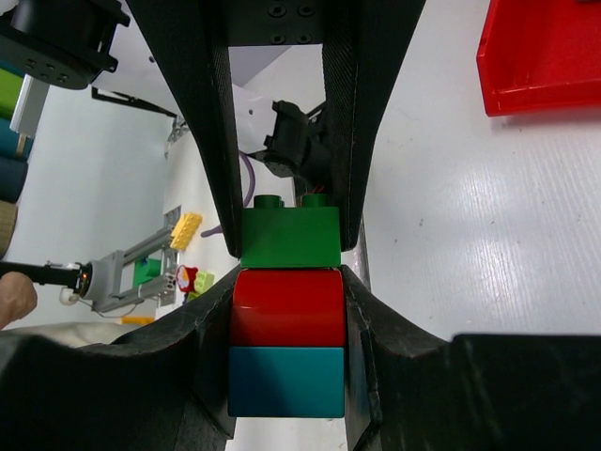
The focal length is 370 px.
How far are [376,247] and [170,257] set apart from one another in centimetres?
58.3

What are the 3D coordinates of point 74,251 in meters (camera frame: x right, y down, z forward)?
(-1.288, 0.151, 2.019)

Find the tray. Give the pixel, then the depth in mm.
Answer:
(545, 48), 396 mm

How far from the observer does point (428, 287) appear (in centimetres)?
43.1

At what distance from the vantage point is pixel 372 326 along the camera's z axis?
0.08 m

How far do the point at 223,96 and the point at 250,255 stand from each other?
0.05 m

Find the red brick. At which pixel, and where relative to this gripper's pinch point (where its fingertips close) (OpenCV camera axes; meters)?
(288, 307), offset (0.000, 0.005, -0.047)

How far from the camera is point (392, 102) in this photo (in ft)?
1.75

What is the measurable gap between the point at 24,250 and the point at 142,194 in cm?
68.6

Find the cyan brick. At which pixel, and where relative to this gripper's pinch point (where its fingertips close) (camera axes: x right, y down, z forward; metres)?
(286,381), offset (0.000, 0.024, -0.051)

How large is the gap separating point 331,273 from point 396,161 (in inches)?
16.49

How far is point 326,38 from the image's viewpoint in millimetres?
129

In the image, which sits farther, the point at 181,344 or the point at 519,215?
the point at 519,215

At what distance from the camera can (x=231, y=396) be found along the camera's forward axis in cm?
10.0

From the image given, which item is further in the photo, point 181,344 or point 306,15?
point 306,15

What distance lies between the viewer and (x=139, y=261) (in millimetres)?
1014

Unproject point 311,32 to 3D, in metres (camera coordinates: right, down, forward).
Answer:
(0.001, -0.067, 0.128)

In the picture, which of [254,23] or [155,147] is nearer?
[254,23]

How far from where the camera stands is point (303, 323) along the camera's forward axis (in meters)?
0.10

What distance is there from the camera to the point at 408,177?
48.5 cm
